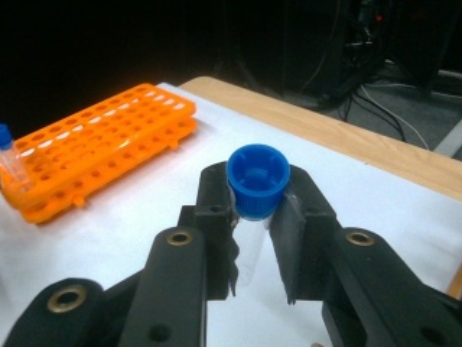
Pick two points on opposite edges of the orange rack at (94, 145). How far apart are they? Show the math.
Physical span ≈ 23.8 cm
Opposite edges: (3, 194), (194, 106)
Span in the image = √((194 − 3)² + (194 − 106)²) = 210 px
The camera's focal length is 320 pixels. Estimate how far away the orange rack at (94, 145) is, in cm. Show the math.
Distance from the camera = focal length × physical span / span in the image = 320 × 23.8 / 210 = 36.3 cm
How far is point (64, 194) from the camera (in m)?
0.344
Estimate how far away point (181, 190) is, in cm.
36.3
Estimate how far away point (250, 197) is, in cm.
8.5
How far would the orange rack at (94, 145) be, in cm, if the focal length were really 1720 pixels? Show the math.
Distance from the camera = focal length × physical span / span in the image = 1720 × 23.8 / 210 = 194.9 cm
